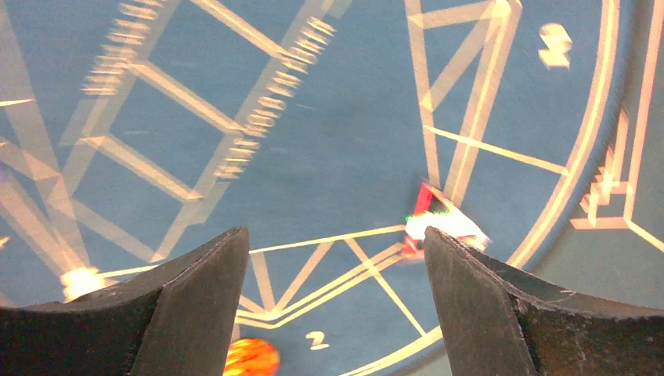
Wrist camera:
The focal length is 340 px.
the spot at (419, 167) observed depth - 25 centimetres
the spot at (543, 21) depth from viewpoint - 23 centimetres
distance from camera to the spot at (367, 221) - 26 centimetres
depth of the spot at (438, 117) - 25 centimetres
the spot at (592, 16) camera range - 23 centimetres
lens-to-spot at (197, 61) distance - 24 centimetres
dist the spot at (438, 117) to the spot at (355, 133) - 6 centimetres
